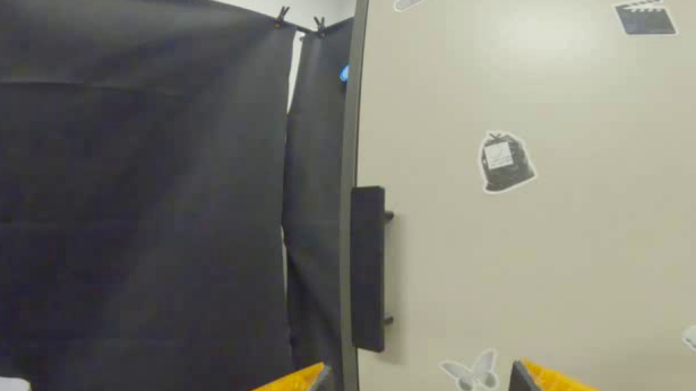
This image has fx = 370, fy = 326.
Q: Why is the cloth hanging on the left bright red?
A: It isn't red; it's black.
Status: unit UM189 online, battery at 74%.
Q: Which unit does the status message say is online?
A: UM189
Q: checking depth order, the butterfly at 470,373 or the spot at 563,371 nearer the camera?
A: The spot at 563,371
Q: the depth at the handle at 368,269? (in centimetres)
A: 27.3 centimetres
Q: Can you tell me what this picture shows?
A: A pale beige panel with a dark handle and several stickers stands beside hanging black cloth, with orange-tipped gripper fingers at the bottom edge.
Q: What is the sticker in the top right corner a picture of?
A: A film clapperboard
